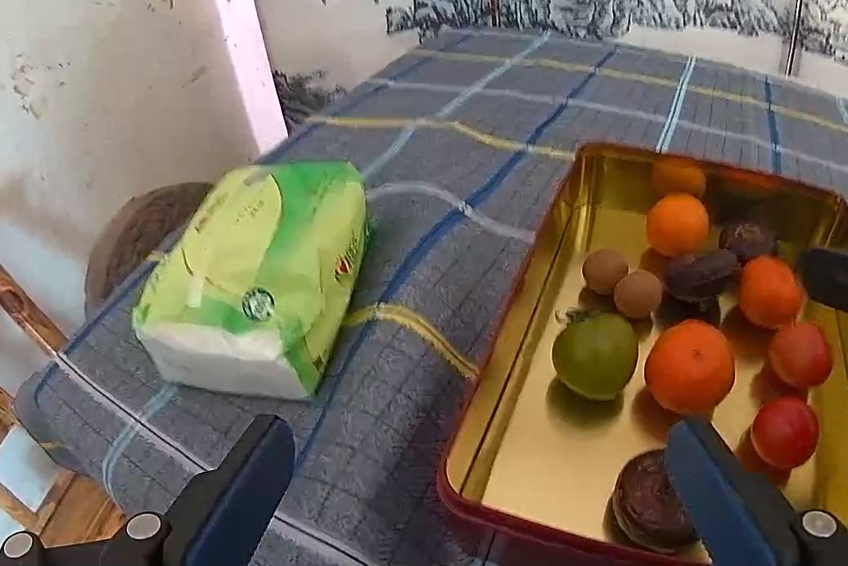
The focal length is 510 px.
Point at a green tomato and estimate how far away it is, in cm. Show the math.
Location: (595, 355)
Endpoints: (590, 400), (599, 312)
Size in the image = sqrt((599 - 590)**2 + (400 - 312)**2) = 88 px
Actual size ~ 3.7 cm
Depth = focal length * actual size / size in the image = 510 * 3.7 / 88 = 21.4 cm
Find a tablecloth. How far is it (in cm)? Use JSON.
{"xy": [403, 183], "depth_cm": 34.3}
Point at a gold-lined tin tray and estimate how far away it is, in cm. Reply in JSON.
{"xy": [525, 405], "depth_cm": 22.1}
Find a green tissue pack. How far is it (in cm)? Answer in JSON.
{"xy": [255, 278], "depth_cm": 22.1}
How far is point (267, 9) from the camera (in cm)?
83.7
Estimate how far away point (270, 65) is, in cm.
92.9
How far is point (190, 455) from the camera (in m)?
0.205
